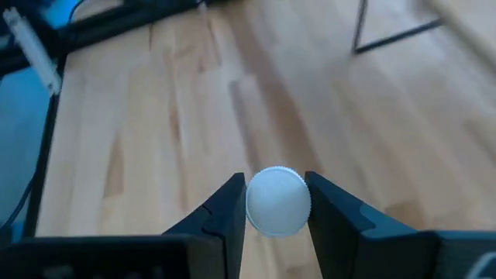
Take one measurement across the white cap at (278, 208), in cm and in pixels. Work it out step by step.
Real size ≈ 2.6 cm
Edges: (278, 167), (278, 235)
Apparent size = 235 − 167 = 68 px
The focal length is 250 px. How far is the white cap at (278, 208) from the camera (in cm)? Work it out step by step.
Depth = focal length × real size / apparent size = 250 × 2.6 / 68 = 9.6 cm
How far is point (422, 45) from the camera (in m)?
0.364
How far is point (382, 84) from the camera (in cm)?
34.7
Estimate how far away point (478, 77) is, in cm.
32.4
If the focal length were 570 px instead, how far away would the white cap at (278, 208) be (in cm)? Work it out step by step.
Depth = focal length × real size / apparent size = 570 × 2.6 / 68 = 21.8 cm
